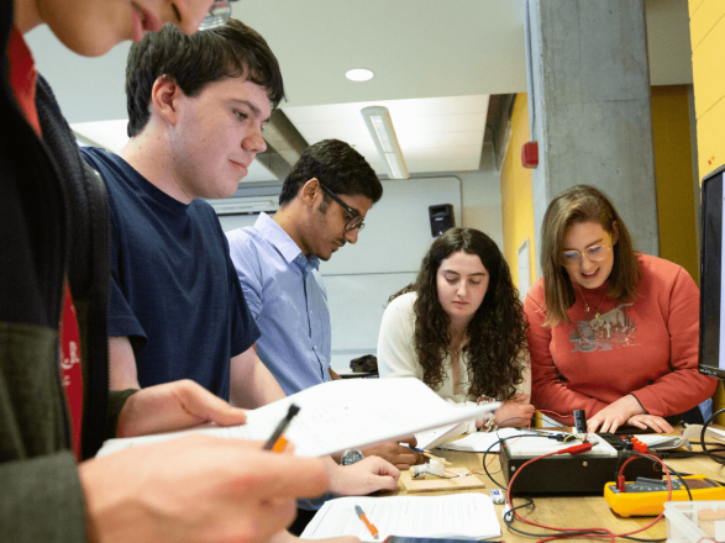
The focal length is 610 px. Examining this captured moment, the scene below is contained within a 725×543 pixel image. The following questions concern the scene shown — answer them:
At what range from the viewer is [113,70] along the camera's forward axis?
4.31 metres

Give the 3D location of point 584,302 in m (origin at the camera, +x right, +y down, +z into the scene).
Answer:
(0.79, 0.11, 2.11)

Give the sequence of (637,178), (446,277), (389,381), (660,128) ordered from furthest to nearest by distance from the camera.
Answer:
(660,128) > (637,178) > (446,277) > (389,381)

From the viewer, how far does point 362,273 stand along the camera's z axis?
330 inches

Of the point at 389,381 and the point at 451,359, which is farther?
the point at 451,359

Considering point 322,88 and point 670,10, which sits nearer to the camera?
point 670,10

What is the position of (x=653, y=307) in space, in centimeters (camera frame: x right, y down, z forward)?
(100, 13, 201)

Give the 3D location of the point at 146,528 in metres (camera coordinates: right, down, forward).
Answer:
(-0.13, 0.16, 0.39)

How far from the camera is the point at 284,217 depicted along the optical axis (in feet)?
7.10

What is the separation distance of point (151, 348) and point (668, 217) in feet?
14.2

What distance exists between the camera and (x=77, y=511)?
380 mm

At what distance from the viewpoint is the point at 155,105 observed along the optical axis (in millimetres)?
1266

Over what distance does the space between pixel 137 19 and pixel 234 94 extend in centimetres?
67

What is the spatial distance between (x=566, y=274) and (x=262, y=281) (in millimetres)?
1063

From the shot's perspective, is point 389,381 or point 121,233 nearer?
point 389,381

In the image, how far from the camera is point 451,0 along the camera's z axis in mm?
3395

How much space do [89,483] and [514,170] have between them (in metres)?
5.92

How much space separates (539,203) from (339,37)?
1.66m

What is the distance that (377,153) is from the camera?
7094 millimetres

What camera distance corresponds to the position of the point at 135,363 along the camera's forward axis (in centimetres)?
101

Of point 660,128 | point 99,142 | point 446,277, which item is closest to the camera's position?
point 446,277

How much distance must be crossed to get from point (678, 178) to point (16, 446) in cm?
490

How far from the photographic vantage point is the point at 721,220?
1156 millimetres
